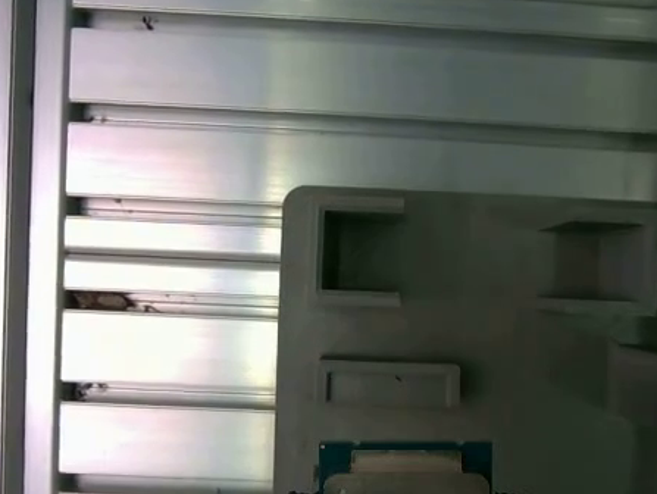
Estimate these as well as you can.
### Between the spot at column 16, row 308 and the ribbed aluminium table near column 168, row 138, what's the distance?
9.7 cm.

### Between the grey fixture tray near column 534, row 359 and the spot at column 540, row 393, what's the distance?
1.5 cm.

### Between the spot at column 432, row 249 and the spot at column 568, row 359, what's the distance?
7.5 cm.

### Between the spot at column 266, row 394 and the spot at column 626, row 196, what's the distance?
17.7 cm.

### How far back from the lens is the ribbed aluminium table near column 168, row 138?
25.5 cm.

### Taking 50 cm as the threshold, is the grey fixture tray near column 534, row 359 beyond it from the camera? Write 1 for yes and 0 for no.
0

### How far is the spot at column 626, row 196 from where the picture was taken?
24.4 cm.

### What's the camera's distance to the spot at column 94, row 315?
25.4 cm.

